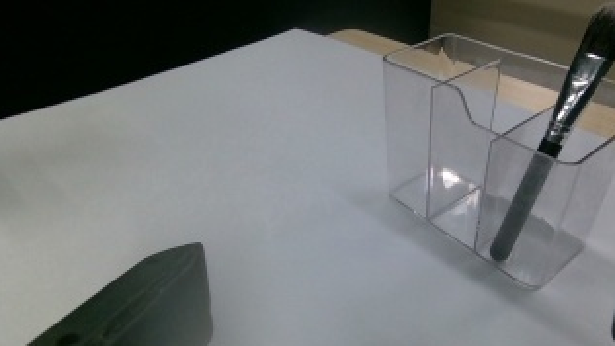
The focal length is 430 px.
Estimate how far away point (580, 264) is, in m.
0.25
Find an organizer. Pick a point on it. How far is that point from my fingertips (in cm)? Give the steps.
Where the fingertips would meet: at (405, 254), depth ≈ 11.2 cm
Organizer: at (465, 155), depth ≈ 22.7 cm
Forward = object depth - fingertip depth = 22.7 - 11.2 = 11.5 cm
Right of the fingertips ≈ 4.1 cm
Down from the fingertips ≈ -4.6 cm
Total distance = √(forward² + right² + down²) = √(11.5² + 4.1² + (-4.6)²) = 13.0 cm
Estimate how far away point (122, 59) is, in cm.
77.1
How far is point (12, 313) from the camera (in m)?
0.25
